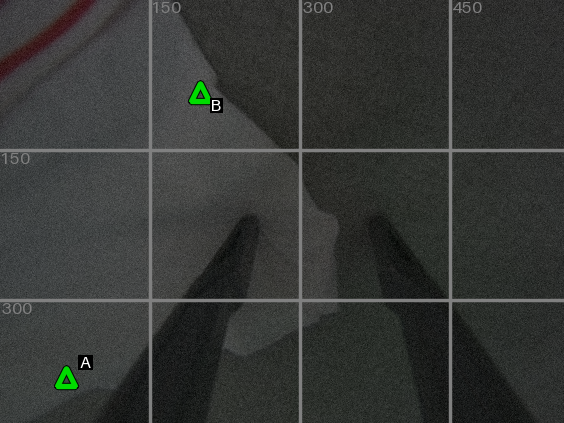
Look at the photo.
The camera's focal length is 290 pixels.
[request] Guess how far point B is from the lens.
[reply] Roughly 0.08m from the viewpoint.
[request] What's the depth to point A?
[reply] The depth is 0.12m.
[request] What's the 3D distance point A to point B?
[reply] I'd say 0.12m.
